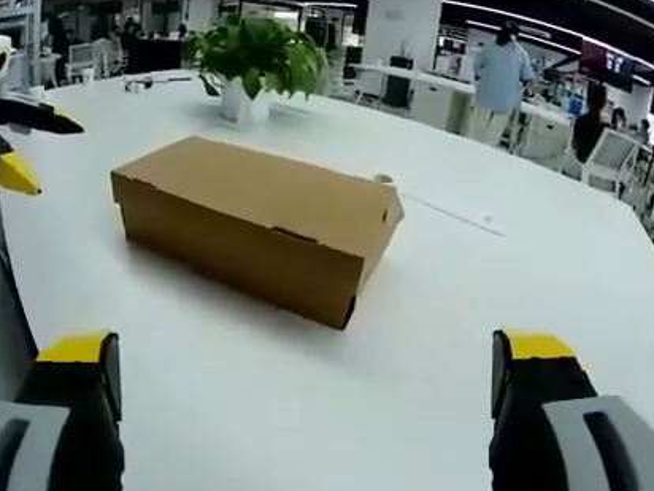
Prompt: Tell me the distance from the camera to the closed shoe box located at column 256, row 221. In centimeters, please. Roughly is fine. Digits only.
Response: 28

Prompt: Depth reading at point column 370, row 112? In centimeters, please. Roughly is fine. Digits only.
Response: 111

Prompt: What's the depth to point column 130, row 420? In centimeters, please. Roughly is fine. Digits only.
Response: 20

